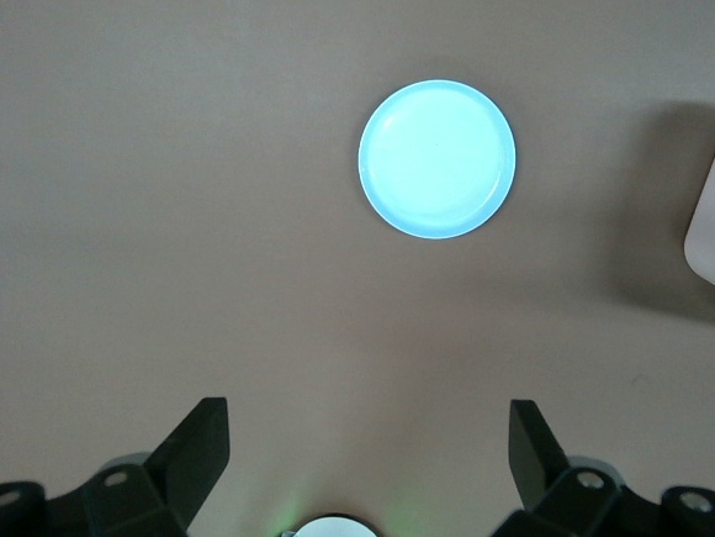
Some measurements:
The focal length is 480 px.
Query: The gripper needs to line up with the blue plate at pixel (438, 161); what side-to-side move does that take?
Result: 5.8 centimeters right
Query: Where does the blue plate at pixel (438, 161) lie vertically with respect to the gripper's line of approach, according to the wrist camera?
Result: 12.8 centimeters up
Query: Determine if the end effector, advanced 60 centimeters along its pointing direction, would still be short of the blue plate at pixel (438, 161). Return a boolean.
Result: false
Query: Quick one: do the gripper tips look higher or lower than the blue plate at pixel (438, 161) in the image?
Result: lower
